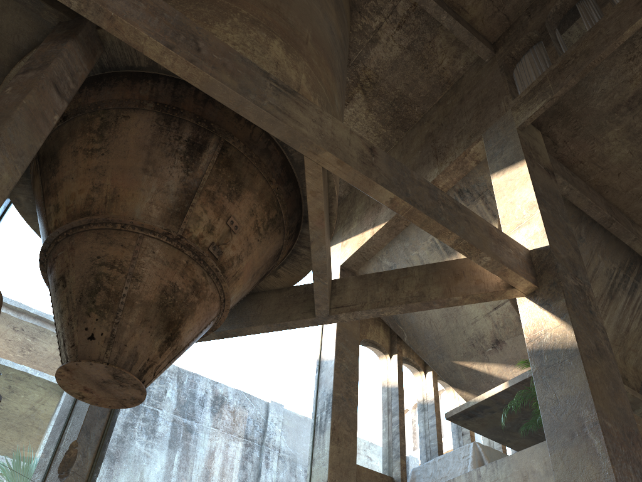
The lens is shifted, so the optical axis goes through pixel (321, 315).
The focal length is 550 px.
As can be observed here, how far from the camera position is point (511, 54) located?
9.60 m

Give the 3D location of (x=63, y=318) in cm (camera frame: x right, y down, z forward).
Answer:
(-240, 3, 513)

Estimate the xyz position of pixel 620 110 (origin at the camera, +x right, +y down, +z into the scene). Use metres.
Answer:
(4.74, -3.24, 8.70)

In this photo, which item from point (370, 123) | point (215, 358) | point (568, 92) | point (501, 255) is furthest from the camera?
point (215, 358)

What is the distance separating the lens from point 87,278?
16.7 ft

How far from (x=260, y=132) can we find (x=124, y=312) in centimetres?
242

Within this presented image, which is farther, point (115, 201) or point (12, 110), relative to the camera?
point (115, 201)

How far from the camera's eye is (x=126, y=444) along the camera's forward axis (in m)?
44.8

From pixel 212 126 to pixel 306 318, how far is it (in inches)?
111

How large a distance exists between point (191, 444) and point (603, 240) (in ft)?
142

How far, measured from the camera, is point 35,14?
5273mm

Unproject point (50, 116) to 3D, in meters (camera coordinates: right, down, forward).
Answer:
(-2.21, -1.62, 4.49)

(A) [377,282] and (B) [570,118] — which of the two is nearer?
(A) [377,282]

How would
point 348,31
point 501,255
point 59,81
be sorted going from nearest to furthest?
point 59,81, point 501,255, point 348,31

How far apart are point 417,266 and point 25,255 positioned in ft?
56.9

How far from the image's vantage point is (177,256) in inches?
209

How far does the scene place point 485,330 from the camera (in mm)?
9998

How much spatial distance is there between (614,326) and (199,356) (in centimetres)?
1893

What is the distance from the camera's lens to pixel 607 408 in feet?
18.1

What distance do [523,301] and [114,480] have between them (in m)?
42.6

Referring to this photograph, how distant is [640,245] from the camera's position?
10138 millimetres

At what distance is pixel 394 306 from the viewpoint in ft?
23.3

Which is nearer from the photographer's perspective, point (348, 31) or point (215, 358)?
point (348, 31)
